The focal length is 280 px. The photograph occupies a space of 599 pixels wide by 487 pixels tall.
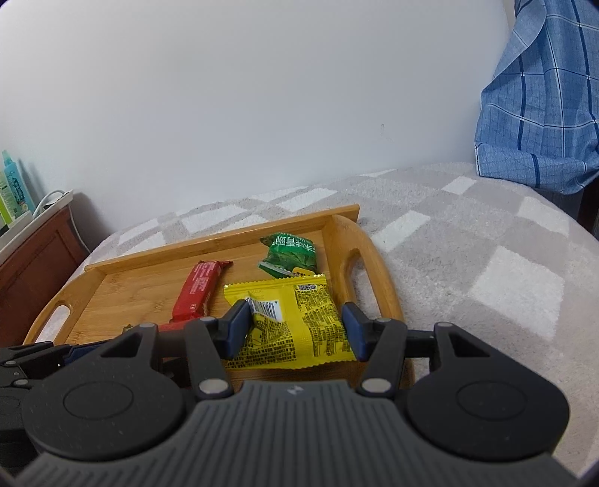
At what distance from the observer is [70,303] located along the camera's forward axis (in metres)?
0.25

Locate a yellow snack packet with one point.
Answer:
(295, 318)

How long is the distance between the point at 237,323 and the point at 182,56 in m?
0.49

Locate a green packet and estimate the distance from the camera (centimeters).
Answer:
[290, 253], 22.1 centimeters

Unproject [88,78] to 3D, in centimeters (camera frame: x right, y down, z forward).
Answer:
(-43.2, -33.4, 38.7)

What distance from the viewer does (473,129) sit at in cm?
45.5

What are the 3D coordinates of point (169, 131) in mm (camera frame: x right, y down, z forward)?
(-243, -204, 469)

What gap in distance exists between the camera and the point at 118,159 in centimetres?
49.3

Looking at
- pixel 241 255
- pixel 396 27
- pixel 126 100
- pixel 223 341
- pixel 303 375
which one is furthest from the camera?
pixel 126 100

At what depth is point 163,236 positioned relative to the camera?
1.346 ft

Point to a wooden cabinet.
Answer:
(33, 262)

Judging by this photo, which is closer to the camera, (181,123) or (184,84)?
(184,84)

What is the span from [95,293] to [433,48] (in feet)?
2.19

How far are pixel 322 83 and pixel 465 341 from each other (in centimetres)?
46.7

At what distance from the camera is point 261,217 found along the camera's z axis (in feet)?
1.28

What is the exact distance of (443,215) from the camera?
28.9cm

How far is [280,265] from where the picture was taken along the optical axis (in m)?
0.21

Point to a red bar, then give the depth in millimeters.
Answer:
(200,290), 223 millimeters

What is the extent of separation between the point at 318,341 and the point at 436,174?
15.28 inches

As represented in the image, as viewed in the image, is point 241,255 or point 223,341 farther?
point 241,255

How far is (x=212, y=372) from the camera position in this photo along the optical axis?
0.06 meters
